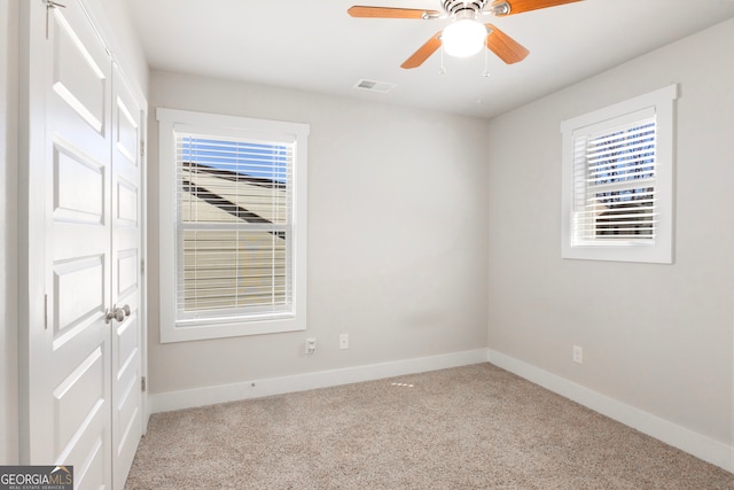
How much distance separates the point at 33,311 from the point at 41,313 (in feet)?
0.19

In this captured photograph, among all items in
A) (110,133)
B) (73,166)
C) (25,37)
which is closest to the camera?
(25,37)

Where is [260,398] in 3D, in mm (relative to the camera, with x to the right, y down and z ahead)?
(-849, 1230, 3166)

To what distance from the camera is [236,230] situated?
3.19 m

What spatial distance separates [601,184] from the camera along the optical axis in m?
3.00

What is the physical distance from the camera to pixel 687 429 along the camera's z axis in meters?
2.42

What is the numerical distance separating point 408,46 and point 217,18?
3.85ft

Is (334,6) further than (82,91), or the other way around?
(334,6)

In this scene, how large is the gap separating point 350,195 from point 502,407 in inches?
83.3

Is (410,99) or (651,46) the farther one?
(410,99)

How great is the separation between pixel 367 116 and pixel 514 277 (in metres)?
2.06

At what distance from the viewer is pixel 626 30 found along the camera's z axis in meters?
2.34

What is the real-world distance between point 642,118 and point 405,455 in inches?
106

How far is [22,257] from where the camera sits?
98cm

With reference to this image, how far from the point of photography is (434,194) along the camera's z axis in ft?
12.7

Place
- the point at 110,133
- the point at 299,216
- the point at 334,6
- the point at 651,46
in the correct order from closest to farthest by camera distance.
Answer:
the point at 110,133
the point at 334,6
the point at 651,46
the point at 299,216

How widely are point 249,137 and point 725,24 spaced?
314 centimetres

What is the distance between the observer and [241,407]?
9.80ft

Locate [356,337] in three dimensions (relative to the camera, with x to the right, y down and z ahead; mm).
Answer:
(-98, 838, 3566)

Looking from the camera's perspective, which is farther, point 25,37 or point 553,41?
point 553,41

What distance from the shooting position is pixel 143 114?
2.56 meters

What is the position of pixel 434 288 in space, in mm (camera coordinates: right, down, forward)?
(661, 429, 3895)

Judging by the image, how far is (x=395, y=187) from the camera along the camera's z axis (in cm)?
370
